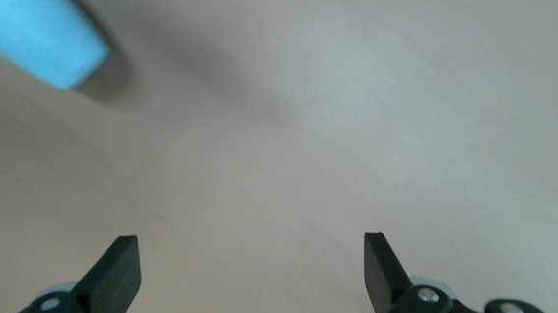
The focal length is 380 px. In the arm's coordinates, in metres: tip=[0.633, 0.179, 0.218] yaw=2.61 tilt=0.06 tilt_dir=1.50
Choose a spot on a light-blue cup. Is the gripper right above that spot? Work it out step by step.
Light-blue cup: pixel (15, 8)
Where the gripper would land: (258, 124)
Offset right in the image ≈ -0.176 m
Offset up in the image ≈ 0.109 m
Image right, in the arm's axes = (cos(yaw), sin(yaw)) = (cos(2.61), sin(2.61)) = (-0.862, 0.507)
Image up, in the arm's axes = (-sin(yaw), cos(yaw)) = (-0.507, -0.862)
Move = offset right * image right + offset up * image up = -0.176 * (-0.862, 0.507) + 0.109 * (-0.507, -0.862) = (0.096, -0.183) m
New position = tip + move = (0.633, 0.179) + (0.096, -0.183) = (0.729, -0.004) m
Length of the move = sqrt(0.096^2 + (-0.183)^2) = 0.207 m
Lined up (within 0.02 m)? 0.207 >= 0.02, so no
